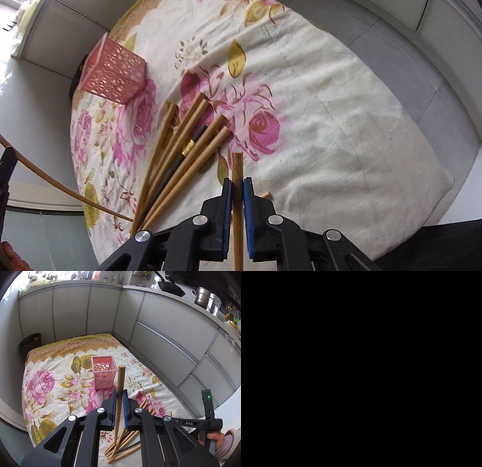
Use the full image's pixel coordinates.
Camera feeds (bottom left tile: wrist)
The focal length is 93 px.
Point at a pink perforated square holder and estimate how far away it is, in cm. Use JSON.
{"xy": [103, 373], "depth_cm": 27.8}
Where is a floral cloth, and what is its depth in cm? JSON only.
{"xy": [49, 385], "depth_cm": 28.8}
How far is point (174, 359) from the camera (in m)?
0.70
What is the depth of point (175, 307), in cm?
51.5
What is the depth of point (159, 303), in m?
0.61
